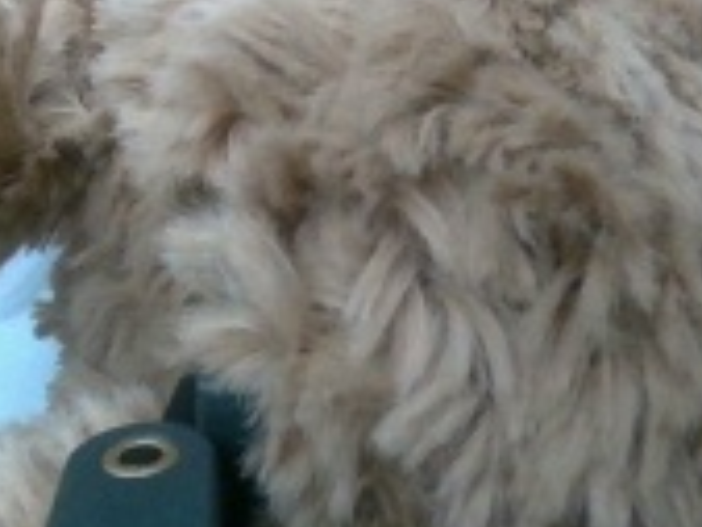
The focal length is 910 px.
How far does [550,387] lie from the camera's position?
70 mm

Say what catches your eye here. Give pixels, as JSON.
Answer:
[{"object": "teddy bear", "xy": [438, 192]}]

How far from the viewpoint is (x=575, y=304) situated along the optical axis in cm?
7.2

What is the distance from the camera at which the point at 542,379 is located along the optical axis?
7.0 cm

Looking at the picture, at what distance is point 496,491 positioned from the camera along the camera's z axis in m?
0.068

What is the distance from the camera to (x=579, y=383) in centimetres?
7.0

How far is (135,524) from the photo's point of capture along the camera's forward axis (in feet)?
0.207

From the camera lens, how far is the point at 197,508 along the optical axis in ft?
0.213

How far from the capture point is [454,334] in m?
0.071
